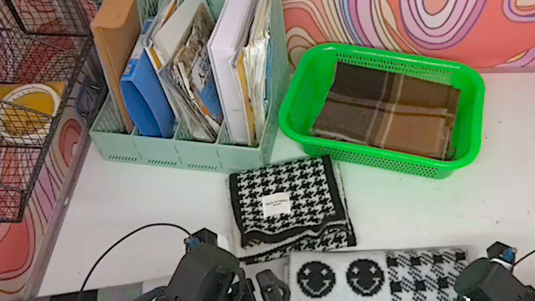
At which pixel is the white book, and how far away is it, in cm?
(240, 40), 90.6 cm
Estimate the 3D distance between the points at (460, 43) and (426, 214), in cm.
41.4
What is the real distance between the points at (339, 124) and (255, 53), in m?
0.237
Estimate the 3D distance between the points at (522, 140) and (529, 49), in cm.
24.1
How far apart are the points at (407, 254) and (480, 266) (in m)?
0.253
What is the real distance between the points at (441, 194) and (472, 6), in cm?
40.4
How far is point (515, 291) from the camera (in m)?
0.642
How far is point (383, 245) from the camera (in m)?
0.955
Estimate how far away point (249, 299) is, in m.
0.688
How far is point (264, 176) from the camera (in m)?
0.995
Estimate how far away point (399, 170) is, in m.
1.034
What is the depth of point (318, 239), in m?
0.928
